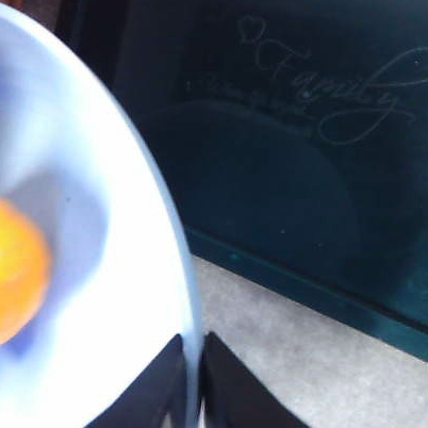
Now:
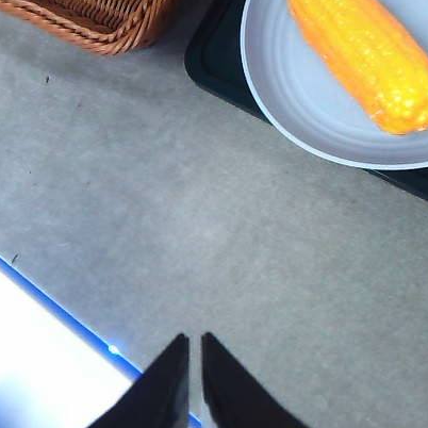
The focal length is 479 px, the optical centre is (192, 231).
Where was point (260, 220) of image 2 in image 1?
hidden
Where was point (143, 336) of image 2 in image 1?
out of view
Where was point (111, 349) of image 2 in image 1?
out of view
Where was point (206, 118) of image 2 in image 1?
hidden
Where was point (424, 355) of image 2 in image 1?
out of view
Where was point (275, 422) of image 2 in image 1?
on the gripper
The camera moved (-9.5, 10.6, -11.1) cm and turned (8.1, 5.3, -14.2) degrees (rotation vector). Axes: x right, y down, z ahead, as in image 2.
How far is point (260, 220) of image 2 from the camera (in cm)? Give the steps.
Match in image 1: hidden, so can't triangulate
Depth by eye ≈ 32.9 cm
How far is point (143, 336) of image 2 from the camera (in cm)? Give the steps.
Match in image 1: out of view, so can't triangulate
Depth by eye ≈ 34.7 cm
